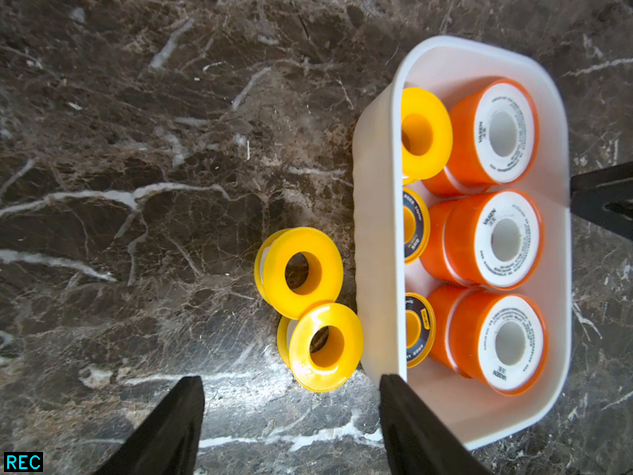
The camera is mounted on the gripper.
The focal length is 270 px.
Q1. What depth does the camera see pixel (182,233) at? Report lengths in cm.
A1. roughly 16.7 cm

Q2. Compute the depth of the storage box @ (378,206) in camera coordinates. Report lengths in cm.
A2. roughly 17.6 cm

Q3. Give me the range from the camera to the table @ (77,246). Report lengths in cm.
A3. roughly 14.3 cm

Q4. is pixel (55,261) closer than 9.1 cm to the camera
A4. no

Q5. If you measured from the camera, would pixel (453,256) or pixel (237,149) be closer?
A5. pixel (237,149)

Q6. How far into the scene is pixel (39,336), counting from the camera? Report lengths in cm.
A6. roughly 13.6 cm

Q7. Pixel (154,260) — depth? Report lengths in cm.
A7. roughly 16.0 cm

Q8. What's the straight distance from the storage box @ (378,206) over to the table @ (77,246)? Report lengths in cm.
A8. roughly 18.4 cm

